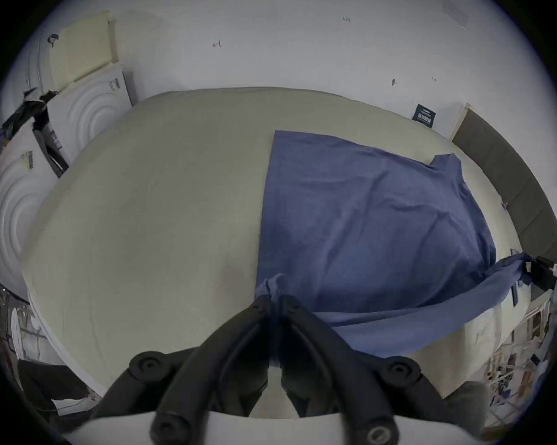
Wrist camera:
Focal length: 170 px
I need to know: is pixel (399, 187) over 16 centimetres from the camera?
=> Yep
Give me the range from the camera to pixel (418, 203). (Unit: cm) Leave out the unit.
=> 26.7
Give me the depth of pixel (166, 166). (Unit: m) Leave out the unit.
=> 0.290
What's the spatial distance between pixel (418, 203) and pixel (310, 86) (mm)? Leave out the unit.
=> 834
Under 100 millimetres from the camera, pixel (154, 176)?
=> Nope
